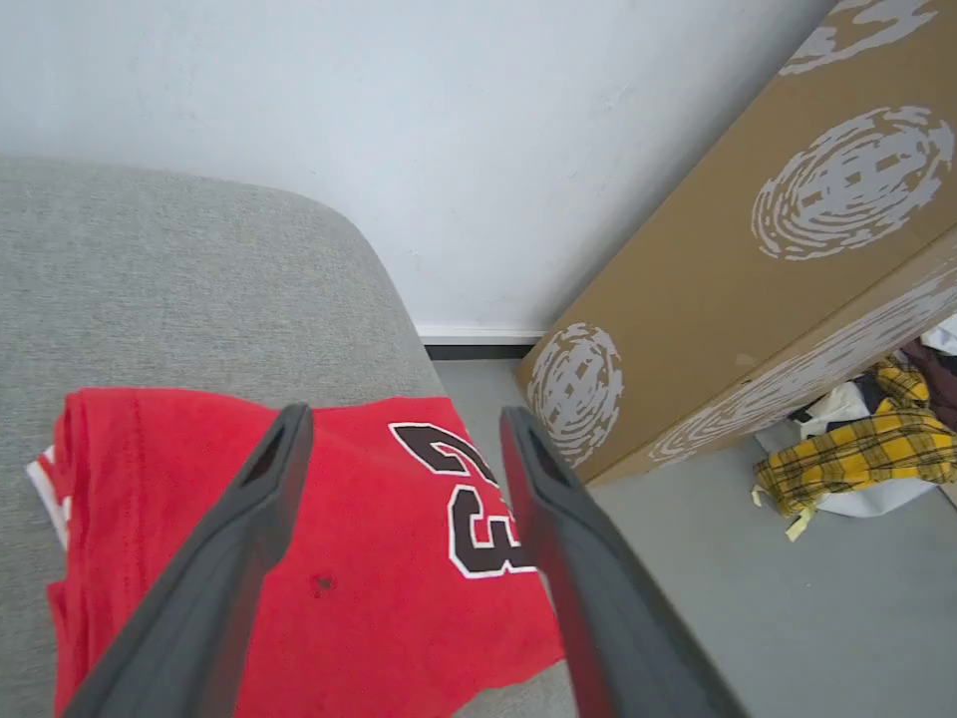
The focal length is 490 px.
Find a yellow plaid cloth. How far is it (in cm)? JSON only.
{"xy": [894, 445], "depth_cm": 68.2}
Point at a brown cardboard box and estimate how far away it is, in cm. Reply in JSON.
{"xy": [797, 240], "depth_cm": 50.1}
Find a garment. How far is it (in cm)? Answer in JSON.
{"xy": [403, 619], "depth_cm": 18.3}
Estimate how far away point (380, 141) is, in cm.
51.3
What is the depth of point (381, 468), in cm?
21.4
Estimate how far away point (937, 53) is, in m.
0.399
